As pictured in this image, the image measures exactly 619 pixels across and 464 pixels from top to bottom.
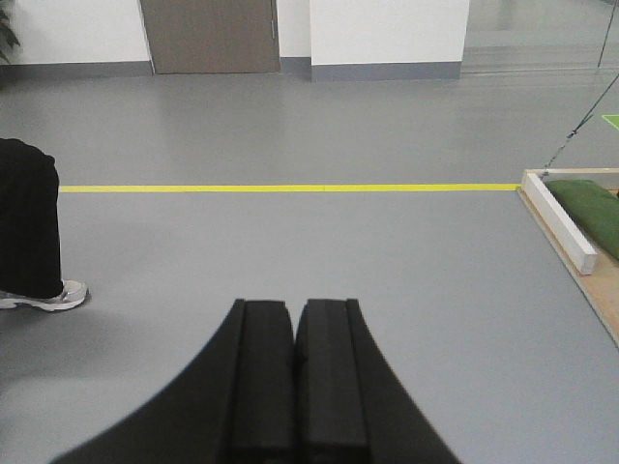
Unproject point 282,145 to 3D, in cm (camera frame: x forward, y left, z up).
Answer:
(232.2, 7.3, 31.1)

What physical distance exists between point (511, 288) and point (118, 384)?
1.093 metres

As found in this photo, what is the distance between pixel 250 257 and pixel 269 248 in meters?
0.076

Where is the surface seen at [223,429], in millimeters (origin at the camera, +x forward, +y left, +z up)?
(86, 13, -39)

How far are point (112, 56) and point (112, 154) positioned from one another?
1.380 m

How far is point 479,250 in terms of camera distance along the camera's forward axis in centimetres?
154.7

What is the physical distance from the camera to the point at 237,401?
0.098m

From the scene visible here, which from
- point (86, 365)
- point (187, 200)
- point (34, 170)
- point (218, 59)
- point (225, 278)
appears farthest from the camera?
point (218, 59)

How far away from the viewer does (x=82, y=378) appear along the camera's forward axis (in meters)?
1.196

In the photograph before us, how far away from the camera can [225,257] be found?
1582 mm

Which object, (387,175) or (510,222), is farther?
(387,175)

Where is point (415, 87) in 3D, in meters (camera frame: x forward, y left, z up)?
(2.934, -0.717, 0.746)

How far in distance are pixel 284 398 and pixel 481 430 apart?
1.091 m

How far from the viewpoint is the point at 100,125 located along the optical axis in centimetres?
266.5

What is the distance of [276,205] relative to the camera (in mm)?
1847

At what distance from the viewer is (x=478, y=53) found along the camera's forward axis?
3096 millimetres

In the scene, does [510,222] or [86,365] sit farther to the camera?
[510,222]

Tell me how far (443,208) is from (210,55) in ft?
7.309

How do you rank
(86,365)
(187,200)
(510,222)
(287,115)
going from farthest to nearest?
(287,115) > (187,200) > (510,222) > (86,365)

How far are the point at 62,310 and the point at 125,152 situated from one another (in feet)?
3.651

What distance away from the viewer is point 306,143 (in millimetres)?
2330

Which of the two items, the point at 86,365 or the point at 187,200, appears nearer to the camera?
the point at 86,365

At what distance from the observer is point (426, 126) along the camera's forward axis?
2.434m
